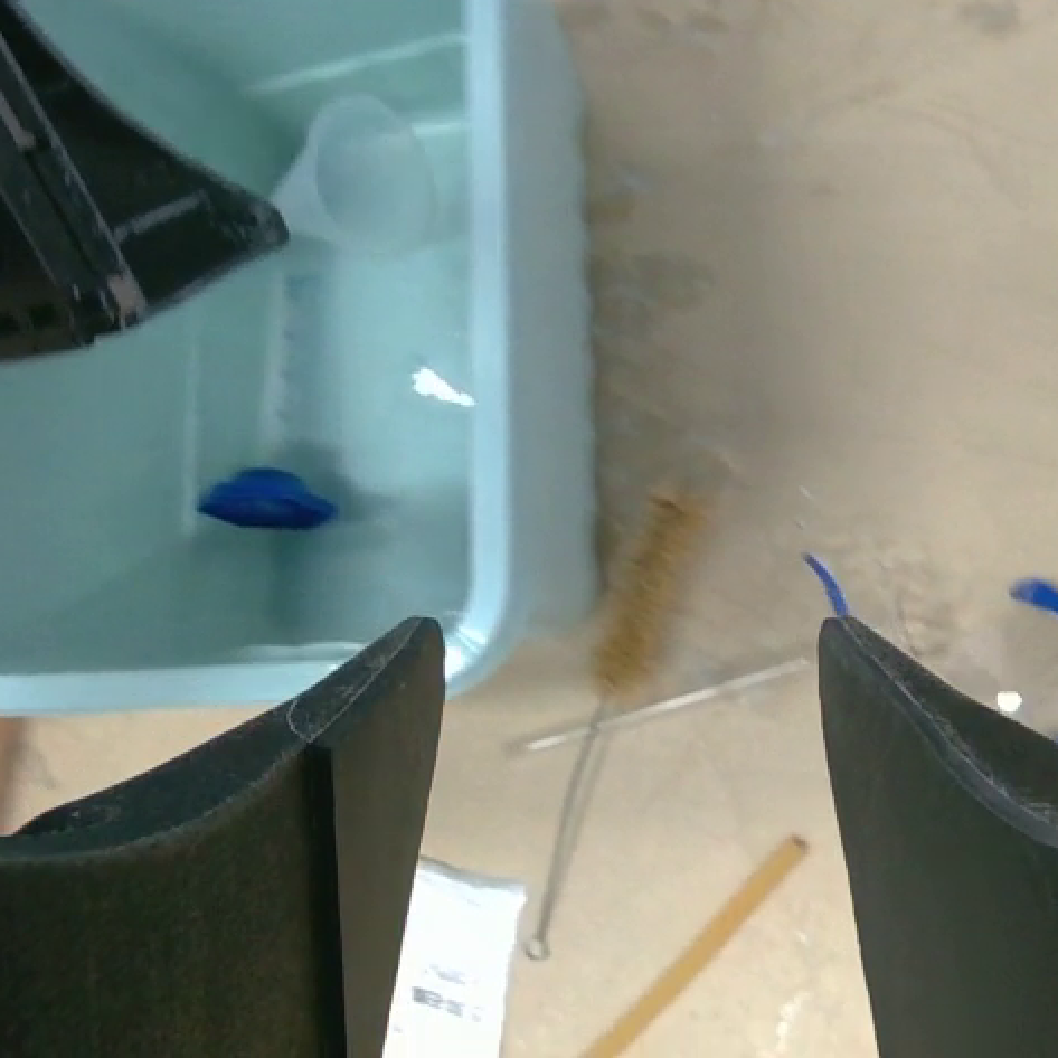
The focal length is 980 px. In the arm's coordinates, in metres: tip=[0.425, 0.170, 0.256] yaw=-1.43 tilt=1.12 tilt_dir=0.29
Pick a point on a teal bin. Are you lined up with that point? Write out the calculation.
Teal bin: pixel (381, 374)
Where the gripper would land if lowered straight down: (823, 692)
Gap right in the picture ≈ -0.192 m
Gap up in the picture ≈ 0.145 m
Picture right, in the arm's axes = (cos(yaw), sin(yaw)) = (cos(-1.43), sin(-1.43)) = (0.140, -0.990)
Picture up, in the arm's axes = (-sin(yaw), cos(yaw)) = (0.990, 0.140)
Move = gap right × picture right + gap up × picture up = -0.192 × (0.140, -0.990) + 0.145 × (0.990, 0.140) = (0.117, 0.210) m
Target = tip + move = (0.425, 0.170) + (0.117, 0.210) = (0.542, 0.380) m
Length of the move = √(0.117² + 0.210²) = 0.240 m
Lined up (within 0.02 m)? 0.240 ≥ 0.02, so no
